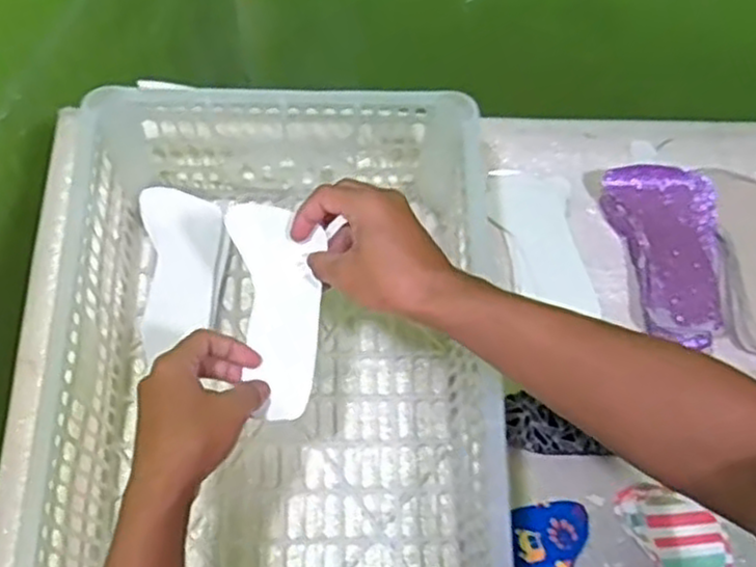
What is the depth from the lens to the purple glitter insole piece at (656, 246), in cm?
72.7
